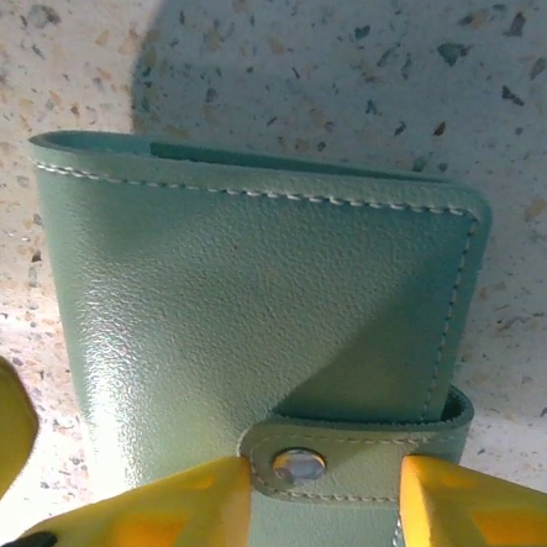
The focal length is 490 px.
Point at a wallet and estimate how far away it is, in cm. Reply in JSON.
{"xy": [256, 321], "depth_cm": 8.0}
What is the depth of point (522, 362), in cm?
9.8
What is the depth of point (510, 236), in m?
0.087
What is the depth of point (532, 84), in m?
0.076
